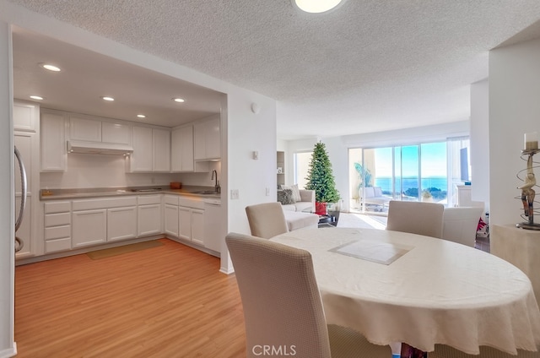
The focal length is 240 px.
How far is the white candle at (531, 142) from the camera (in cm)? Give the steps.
Edge pixels: (531, 132), (531, 150)
Actual size ≈ 13.7 cm
Apparent size = 150 - 132 = 18 px
Distance from the camera = focal length · actual size / apparent size = 240 · 13.7 / 18 = 182.7 cm
